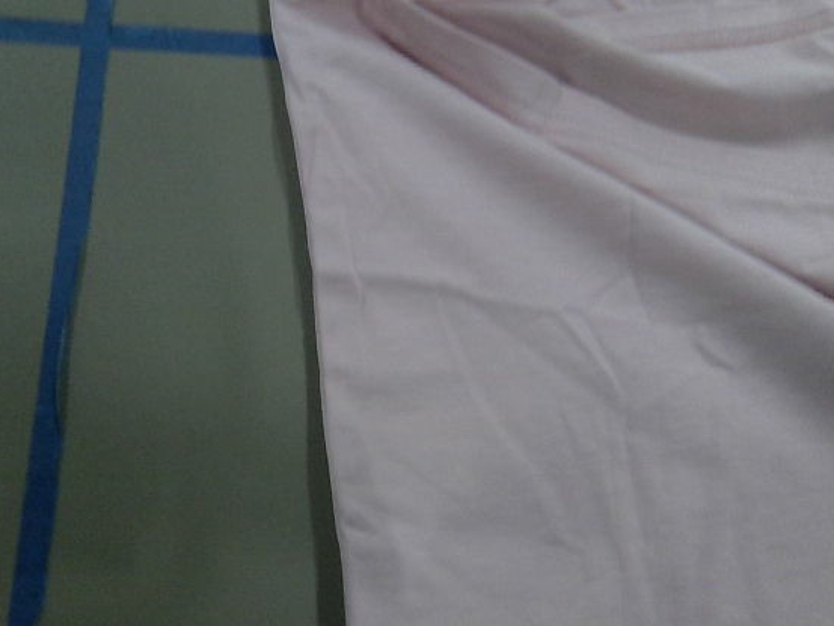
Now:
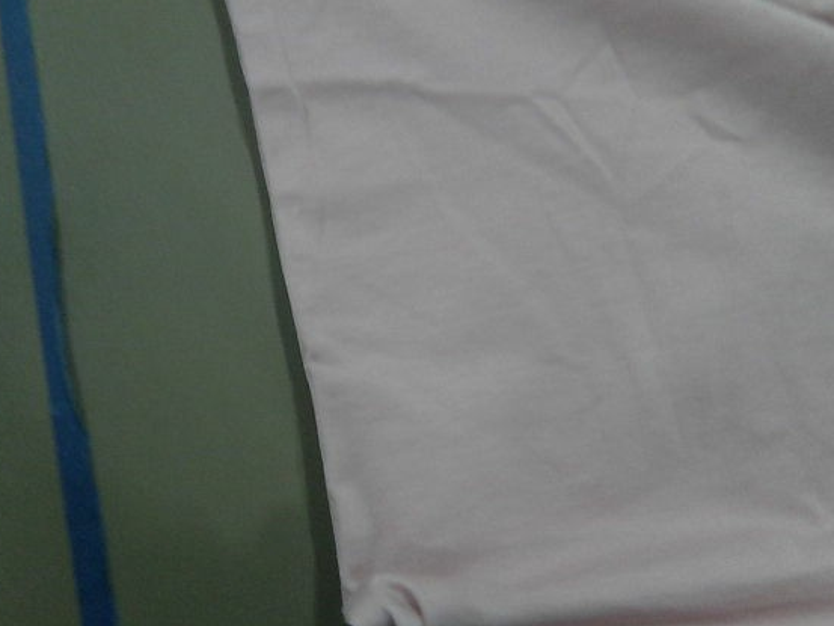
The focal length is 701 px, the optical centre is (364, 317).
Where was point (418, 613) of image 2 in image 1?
out of view
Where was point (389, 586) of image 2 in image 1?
out of view
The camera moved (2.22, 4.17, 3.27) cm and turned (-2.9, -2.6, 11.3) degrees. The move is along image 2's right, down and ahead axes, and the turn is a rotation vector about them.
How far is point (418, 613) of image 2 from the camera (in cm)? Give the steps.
Match in image 1: out of view, so can't triangulate
Estimated depth ~ 18.3 cm
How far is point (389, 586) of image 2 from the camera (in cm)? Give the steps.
Match in image 1: out of view, so can't triangulate
Estimated depth ~ 18.8 cm
